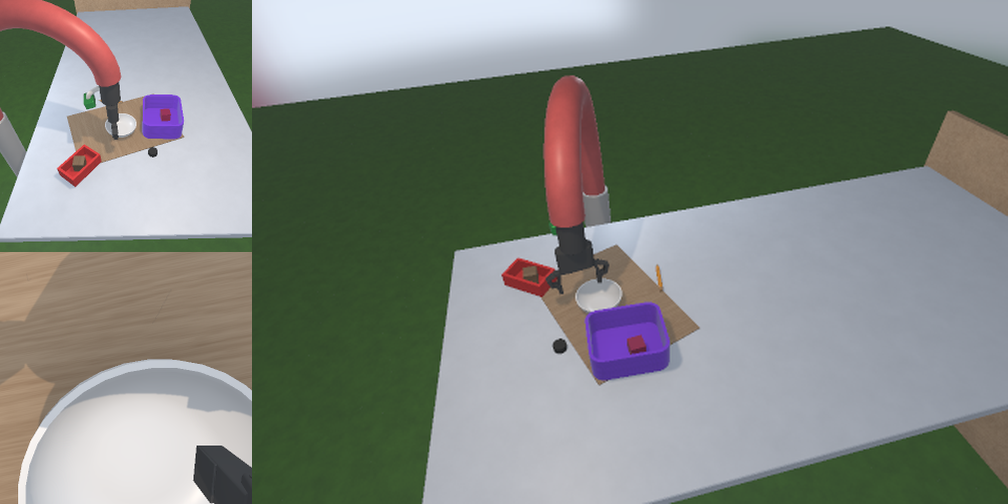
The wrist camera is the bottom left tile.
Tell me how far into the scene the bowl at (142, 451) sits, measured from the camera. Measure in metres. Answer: About 0.193 metres.
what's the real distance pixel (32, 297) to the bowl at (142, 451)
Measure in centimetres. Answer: About 8.8 centimetres.
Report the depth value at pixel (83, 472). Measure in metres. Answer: About 0.189 metres.
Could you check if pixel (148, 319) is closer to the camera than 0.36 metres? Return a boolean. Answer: True
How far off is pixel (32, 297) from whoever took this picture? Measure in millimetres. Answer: About 169 millimetres.
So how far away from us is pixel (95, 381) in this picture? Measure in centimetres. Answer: About 14.9 centimetres.
